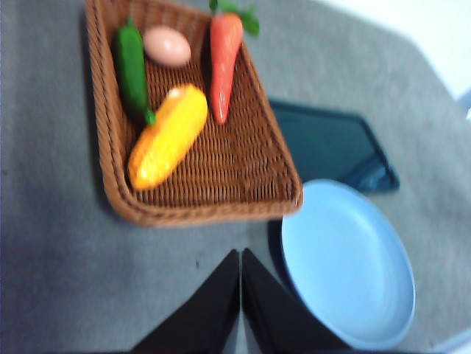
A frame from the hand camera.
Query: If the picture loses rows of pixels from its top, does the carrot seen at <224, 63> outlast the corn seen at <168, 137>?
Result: no
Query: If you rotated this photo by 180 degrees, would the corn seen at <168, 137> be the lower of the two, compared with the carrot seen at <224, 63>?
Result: no
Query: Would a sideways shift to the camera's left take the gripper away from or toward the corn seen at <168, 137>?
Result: toward
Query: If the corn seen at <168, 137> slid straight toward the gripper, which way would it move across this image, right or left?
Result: right
